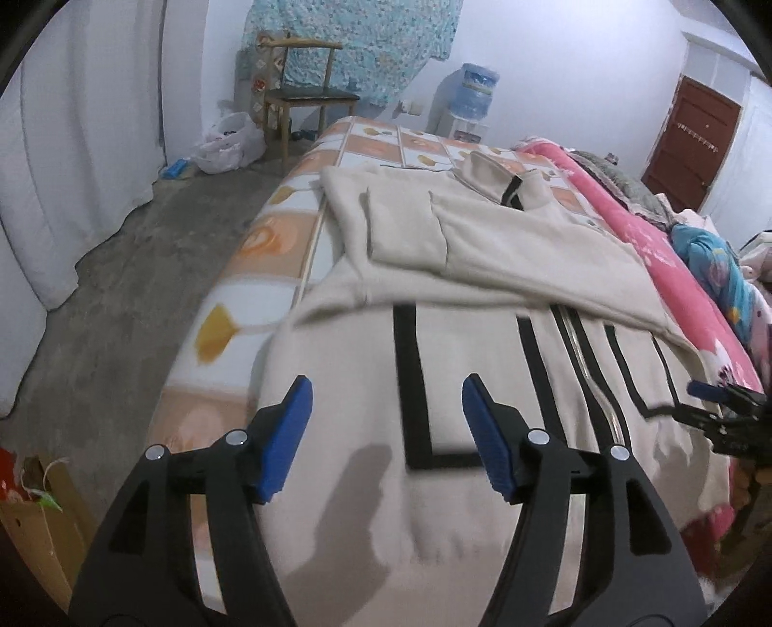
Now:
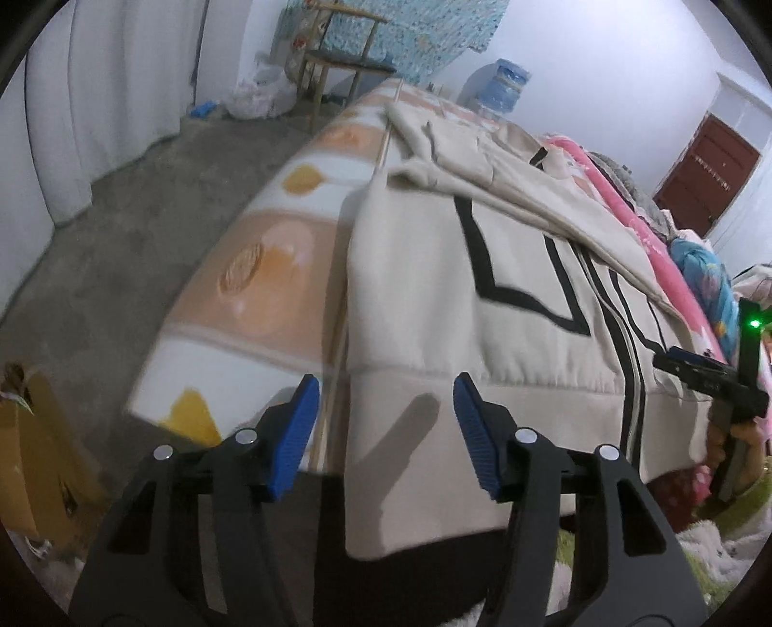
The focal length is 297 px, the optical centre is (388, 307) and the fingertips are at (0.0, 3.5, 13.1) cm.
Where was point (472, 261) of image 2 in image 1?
[403, 422]
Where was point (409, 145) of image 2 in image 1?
[342, 234]
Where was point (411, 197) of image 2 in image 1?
[334, 331]
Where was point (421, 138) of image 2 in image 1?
[355, 221]
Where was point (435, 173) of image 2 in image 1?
[366, 282]
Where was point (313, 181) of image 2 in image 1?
[225, 334]
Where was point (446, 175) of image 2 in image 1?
[383, 276]
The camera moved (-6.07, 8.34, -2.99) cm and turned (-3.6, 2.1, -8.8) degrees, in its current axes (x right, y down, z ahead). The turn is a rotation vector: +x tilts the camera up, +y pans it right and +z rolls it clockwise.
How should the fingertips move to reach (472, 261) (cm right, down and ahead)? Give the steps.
Match in image 1: (403, 422)
Lens distortion: small
With the camera's turn undone = (403, 422) rotated by (3.6, -2.1, 8.8) degrees = (376, 401)
Disparity in y = 401 - 261 = 140 px
Pixels from centre = 401 - 307 = 94 px
Depth = (focal length * move down - pixels from centre * move ahead) / disparity = (297 * 8.34 - 94 * (-2.99)) / 140 = (2476.98 - (-281.06)) / 140 = 2758.04 / 140 = 19.7 cm
Right of the camera ~ 5.8 cm
Down from the camera ~ -3.2 cm
From the fingertips = (right, down, depth) - fingertips = (5.8, -3.2, 19.7) - (0.0, 3.5, 13.1) = (5.8, -6.7, 6.6) cm
Between the fingers? no
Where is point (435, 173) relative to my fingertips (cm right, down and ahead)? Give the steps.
Match in image 1: (366, 282)
Lens distortion: too large to triangulate
Estimated depth ~ 23.4 cm
Right of the camera ~ 4.0 cm
Down from the camera ~ -11.5 cm
From the fingertips = (right, down, depth) - fingertips = (4.0, -11.5, 23.4) - (0.0, 3.5, 13.1) = (4.0, -15.0, 10.3) cm
Between the fingers? no
